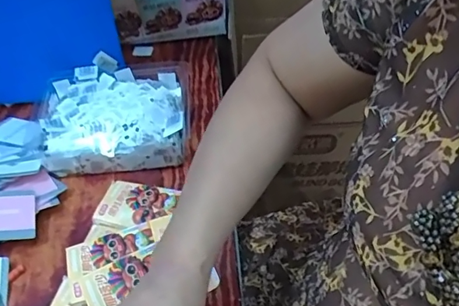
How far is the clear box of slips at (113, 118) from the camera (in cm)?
63.9
